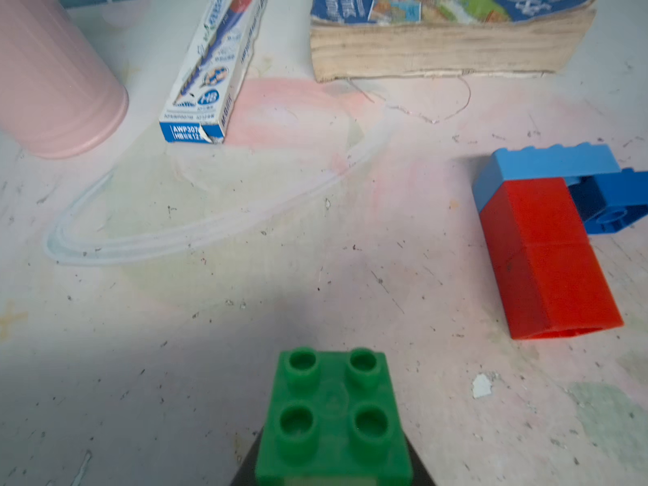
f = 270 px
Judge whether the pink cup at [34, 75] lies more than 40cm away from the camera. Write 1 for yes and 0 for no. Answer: 0
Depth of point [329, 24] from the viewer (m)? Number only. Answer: 0.209
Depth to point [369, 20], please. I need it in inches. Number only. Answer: 8.2
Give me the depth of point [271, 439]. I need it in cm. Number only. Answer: 6.0
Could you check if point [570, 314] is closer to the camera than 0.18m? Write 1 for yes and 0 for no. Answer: 1
